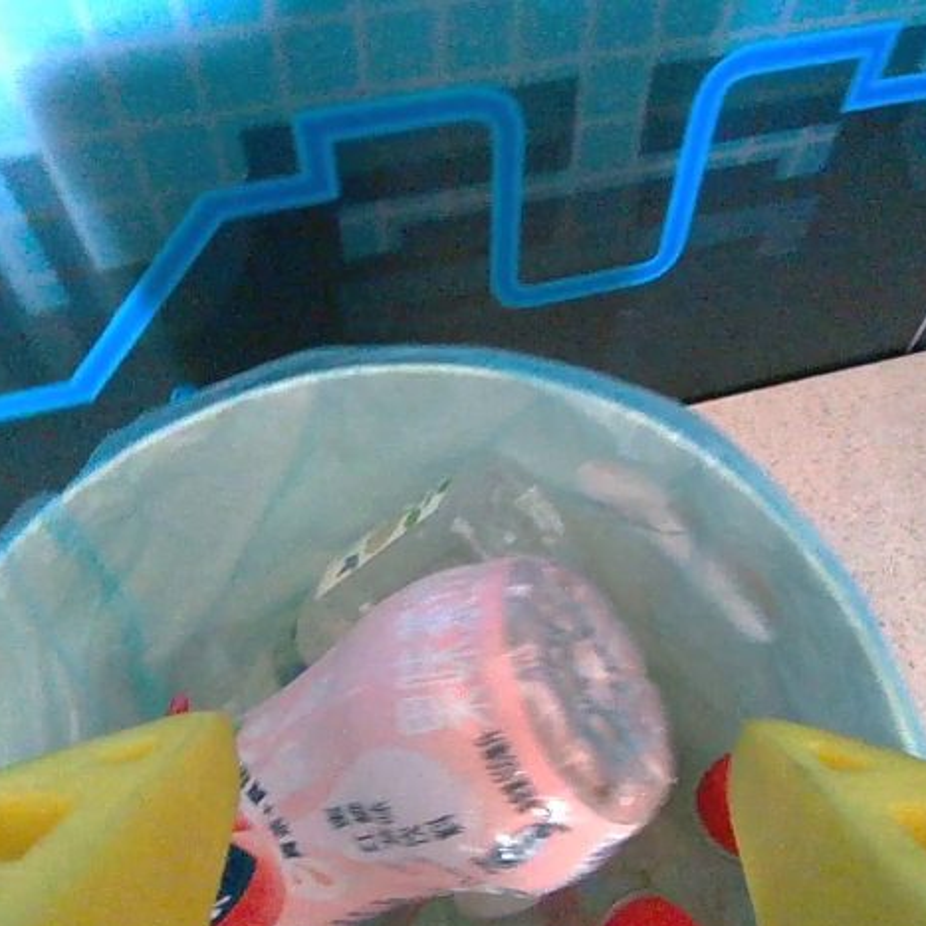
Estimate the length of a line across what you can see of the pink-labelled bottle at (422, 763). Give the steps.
Actual size: about 5.9 cm
Edges: (386, 600), (451, 894)
Size in pixels = sqrt((451 - 386)^2 + (894 - 600)^2) = 301 px
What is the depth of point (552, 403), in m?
0.26
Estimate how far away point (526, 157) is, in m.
0.42
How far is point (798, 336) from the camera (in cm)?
61.9
